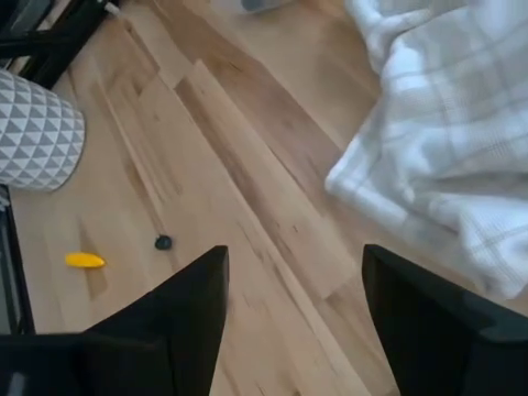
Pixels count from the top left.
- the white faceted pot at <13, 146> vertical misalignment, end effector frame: Down by 2.8 cm.
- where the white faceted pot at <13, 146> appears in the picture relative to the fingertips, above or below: Above.
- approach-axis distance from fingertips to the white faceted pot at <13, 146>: 28.8 cm.
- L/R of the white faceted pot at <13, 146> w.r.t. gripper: Left.
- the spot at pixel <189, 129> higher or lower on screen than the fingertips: Higher.
